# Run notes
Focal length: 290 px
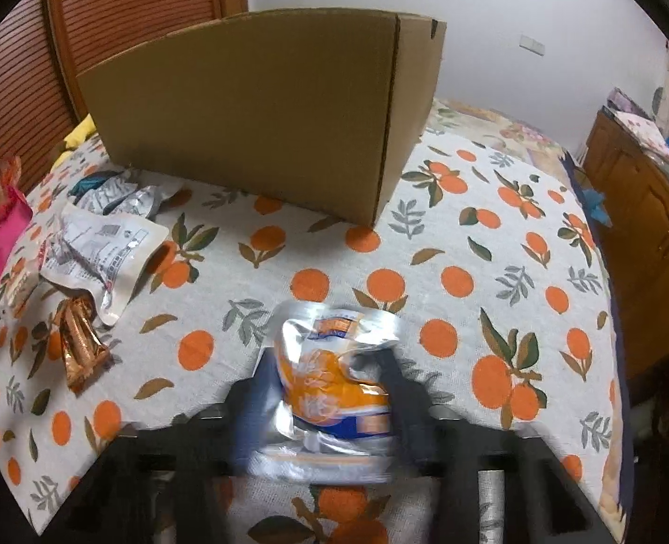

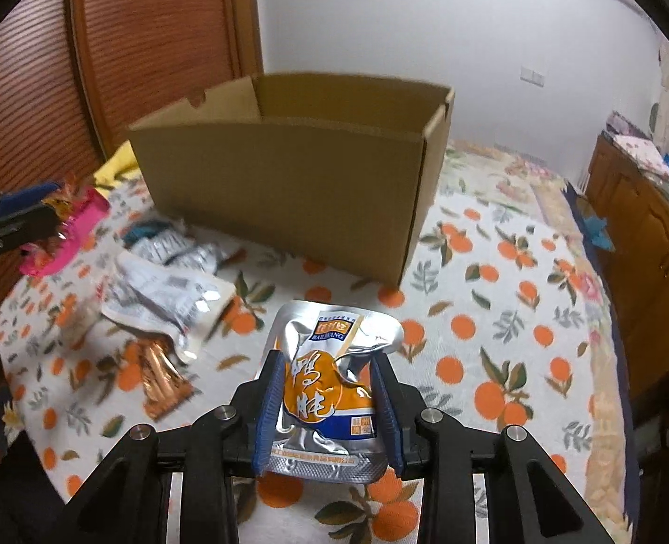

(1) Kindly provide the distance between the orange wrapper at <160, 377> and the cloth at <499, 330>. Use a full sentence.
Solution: The Euclidean distance from the orange wrapper at <160, 377> to the cloth at <499, 330> measures 25 centimeters.
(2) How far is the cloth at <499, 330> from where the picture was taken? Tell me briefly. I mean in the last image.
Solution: The camera depth at the cloth at <499, 330> is 19 centimeters.
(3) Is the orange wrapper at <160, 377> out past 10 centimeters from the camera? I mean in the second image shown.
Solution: Yes.
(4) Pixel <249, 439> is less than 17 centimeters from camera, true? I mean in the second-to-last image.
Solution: Yes.
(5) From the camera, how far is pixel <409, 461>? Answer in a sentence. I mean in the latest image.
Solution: The distance between the camera and pixel <409, 461> comes out to 6 centimeters.
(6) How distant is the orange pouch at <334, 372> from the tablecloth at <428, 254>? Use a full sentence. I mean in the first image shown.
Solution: Taking depth into account, the tablecloth at <428, 254> and the orange pouch at <334, 372> are 9 centimeters apart.
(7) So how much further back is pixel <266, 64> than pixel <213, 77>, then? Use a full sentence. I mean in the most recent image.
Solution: Pixel <266, 64> is farther from the camera than pixel <213, 77> by 91 centimeters.
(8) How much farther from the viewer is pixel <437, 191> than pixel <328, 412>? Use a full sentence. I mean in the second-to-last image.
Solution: Compared with pixel <328, 412>, pixel <437, 191> is farther from the lens by 10 centimeters.
